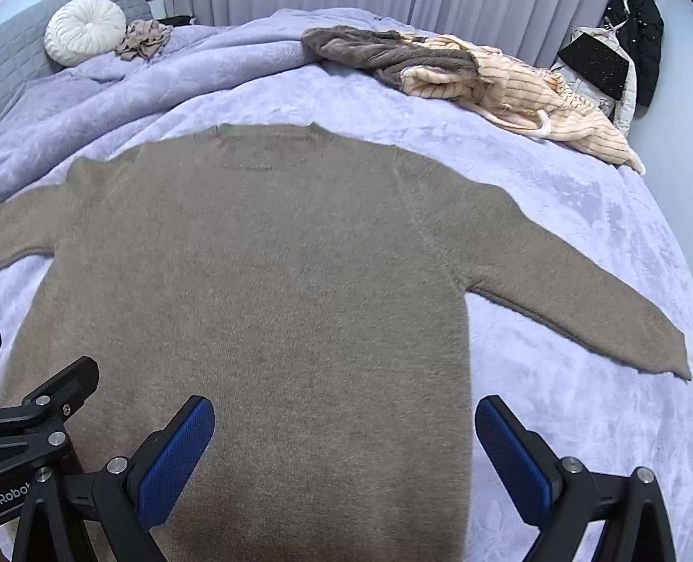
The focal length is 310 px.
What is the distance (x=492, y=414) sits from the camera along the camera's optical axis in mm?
92

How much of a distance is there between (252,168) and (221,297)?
0.167 metres

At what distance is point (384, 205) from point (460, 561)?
12.19 inches

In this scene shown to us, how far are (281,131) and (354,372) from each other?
306mm

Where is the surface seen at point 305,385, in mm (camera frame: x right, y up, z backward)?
(-27, -67, -192)

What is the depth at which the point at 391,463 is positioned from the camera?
16.4 centimetres

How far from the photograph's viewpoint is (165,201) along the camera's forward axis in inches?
11.28

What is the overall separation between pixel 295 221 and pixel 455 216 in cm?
16.1

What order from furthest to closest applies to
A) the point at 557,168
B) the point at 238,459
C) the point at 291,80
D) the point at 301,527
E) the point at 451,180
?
the point at 291,80, the point at 557,168, the point at 451,180, the point at 238,459, the point at 301,527

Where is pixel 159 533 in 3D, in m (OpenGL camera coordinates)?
(-0.117, -0.153, -0.117)

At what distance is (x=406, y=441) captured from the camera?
0.173 metres

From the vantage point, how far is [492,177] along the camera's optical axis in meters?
0.347

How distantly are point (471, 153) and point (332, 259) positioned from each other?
0.258 metres

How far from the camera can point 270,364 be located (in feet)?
0.652

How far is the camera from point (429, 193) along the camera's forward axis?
1.042ft

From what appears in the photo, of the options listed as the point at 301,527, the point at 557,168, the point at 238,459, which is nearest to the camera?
the point at 301,527

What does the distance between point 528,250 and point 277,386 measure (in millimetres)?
279

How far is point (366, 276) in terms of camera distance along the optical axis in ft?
0.827

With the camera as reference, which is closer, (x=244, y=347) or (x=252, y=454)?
(x=252, y=454)

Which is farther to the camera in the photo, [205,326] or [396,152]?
[396,152]

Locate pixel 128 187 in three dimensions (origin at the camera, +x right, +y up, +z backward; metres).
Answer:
(-0.259, 0.119, -0.294)

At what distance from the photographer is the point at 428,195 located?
0.316m

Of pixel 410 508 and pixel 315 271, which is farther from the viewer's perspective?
pixel 315 271
